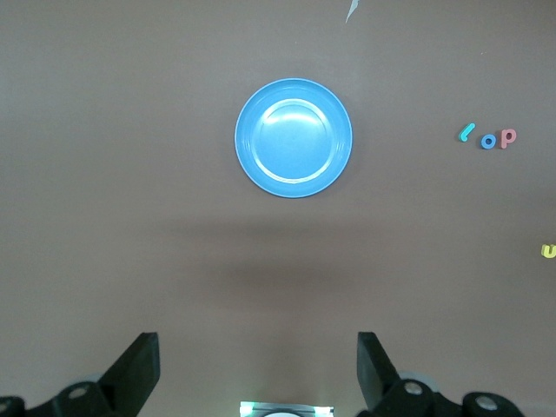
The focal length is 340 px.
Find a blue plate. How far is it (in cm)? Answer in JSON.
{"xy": [294, 135], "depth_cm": 58.1}
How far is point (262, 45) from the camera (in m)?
0.561
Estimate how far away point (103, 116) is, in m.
0.587
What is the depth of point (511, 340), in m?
0.660
